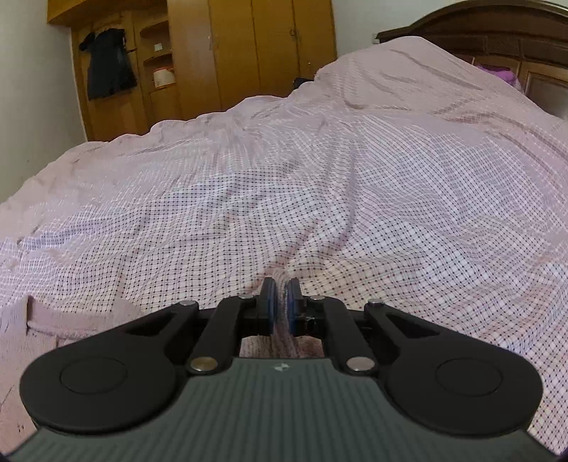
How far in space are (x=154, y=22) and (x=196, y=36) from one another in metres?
0.871

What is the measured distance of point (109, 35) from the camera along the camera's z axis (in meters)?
2.256

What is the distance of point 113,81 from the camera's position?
261.2 centimetres

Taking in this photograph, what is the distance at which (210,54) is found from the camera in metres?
2.476

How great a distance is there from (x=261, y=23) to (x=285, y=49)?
0.444 metres

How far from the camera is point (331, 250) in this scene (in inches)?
10.81

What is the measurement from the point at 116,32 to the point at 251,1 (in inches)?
73.98

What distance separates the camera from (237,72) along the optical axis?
8.742 feet

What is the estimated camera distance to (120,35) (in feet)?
7.661

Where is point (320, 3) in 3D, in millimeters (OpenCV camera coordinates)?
(443, -2826, 2398)

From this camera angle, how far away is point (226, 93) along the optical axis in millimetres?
2758

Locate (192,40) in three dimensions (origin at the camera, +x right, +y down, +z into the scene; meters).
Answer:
(-1.053, -2.155, 2.331)

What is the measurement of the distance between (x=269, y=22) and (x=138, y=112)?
205.7 cm

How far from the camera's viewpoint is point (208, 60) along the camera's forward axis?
98.73 inches

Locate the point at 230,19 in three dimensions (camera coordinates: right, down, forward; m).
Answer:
(-0.629, -2.422, 2.310)

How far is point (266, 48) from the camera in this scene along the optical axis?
2595 mm
